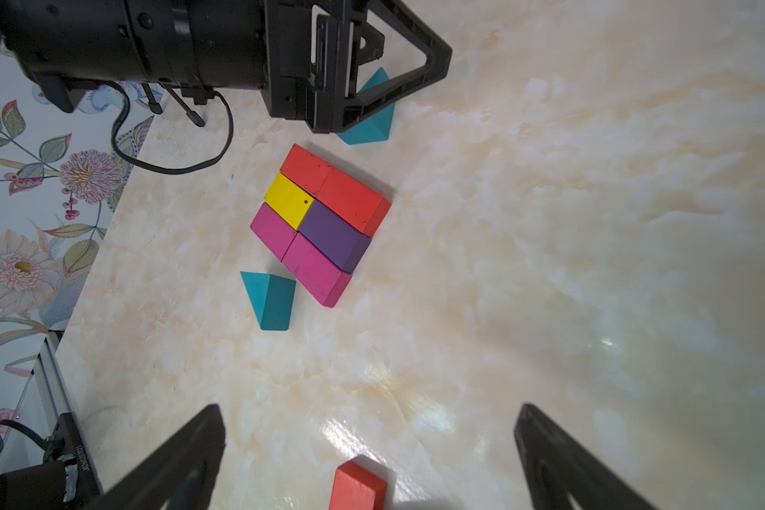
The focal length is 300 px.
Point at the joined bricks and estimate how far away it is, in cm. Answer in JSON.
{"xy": [321, 220], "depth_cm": 24.3}
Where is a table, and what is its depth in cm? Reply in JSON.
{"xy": [553, 230], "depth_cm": 17.0}
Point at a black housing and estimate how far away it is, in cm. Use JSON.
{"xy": [72, 454], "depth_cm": 37.9}
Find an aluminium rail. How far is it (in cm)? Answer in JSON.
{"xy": [57, 373], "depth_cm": 48.5}
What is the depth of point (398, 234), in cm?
22.1
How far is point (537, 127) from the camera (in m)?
0.188
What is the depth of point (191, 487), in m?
0.078
